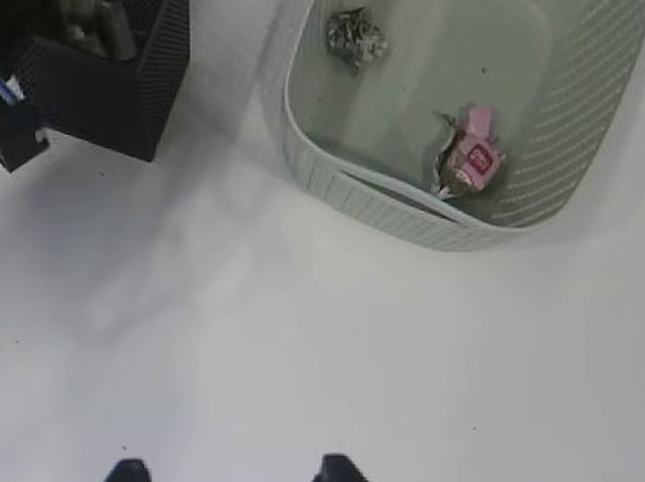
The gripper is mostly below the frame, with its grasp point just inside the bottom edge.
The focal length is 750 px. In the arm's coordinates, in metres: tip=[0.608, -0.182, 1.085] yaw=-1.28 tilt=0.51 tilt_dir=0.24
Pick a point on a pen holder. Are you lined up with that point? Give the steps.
Pen holder: at (114, 104)
Spot straight below the gripper: (201, 411)
Offset right in the image ≈ -0.044 m
Offset up in the image ≈ 0.155 m
Image right, in the arm's axes = (cos(yaw), sin(yaw)) = (cos(-1.28), sin(-1.28)) = (0.287, -0.958)
Image up, in the arm's axes = (-sin(yaw), cos(yaw)) = (0.958, 0.287)
Move = offset right × image right + offset up × image up = -0.044 × (0.287, -0.958) + 0.155 × (0.958, 0.287) = (0.136, 0.087) m
Goal = tip + move = (0.608, -0.182) + (0.136, 0.087) = (0.744, -0.095) m
Length of the move = √(0.136² + 0.087²) = 0.161 m
Lined up (within 0.02 m)? 0.161 ≥ 0.02, so no
